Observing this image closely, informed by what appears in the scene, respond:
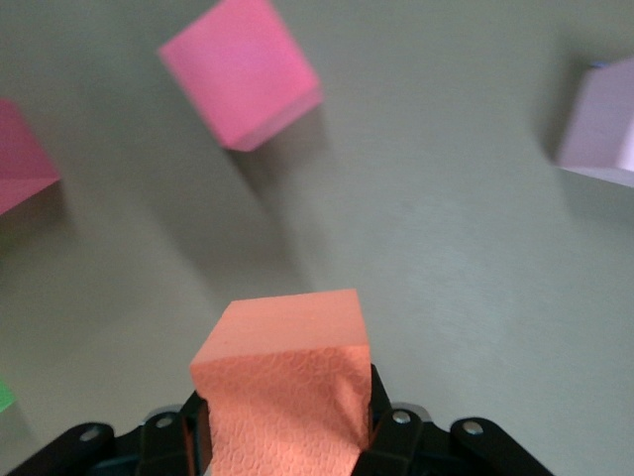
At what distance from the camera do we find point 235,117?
0.655ft

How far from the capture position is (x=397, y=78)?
253 mm

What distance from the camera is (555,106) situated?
0.253 m

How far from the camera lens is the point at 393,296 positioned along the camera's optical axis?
0.279 m

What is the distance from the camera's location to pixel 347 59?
0.251 meters

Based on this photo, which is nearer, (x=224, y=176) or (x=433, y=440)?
(x=433, y=440)

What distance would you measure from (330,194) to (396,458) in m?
0.197

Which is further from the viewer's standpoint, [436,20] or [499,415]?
[499,415]

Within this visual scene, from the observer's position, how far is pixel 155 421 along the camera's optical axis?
4.41 inches

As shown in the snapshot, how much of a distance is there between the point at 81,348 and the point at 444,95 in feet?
1.052

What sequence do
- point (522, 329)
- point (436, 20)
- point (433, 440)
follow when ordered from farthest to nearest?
1. point (522, 329)
2. point (436, 20)
3. point (433, 440)

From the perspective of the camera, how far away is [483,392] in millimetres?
292

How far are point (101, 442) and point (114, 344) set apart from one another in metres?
0.210

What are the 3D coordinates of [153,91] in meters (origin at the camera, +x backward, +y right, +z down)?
(-0.256, -0.112, -0.099)

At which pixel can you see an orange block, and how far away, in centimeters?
[282,383], 12.2 centimeters

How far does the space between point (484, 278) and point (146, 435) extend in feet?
0.791

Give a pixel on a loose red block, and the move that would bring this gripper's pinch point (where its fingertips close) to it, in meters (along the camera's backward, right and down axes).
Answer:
(243, 70), offset (-0.031, -0.028, -0.146)

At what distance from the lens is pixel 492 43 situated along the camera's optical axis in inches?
9.76

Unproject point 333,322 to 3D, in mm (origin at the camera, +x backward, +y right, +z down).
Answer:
(-141, 5, 31)
